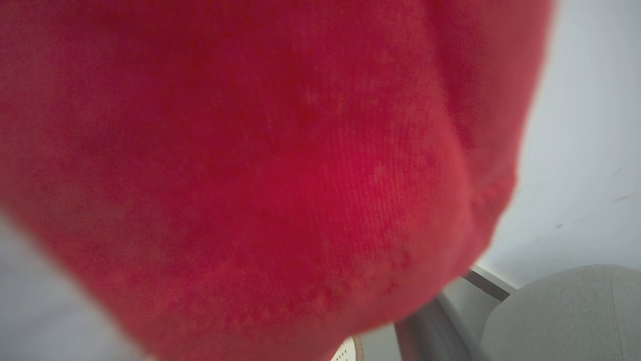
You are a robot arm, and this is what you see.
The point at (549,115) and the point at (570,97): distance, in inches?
Just about 1.4 inches.
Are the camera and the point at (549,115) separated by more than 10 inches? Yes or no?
Yes.
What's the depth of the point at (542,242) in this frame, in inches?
Its depth is about 18.1 inches.
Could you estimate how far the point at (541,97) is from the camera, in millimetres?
It's about 371 millimetres away.
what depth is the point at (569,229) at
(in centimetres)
I'd estimate 42.0 centimetres.
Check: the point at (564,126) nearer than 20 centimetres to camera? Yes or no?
No.
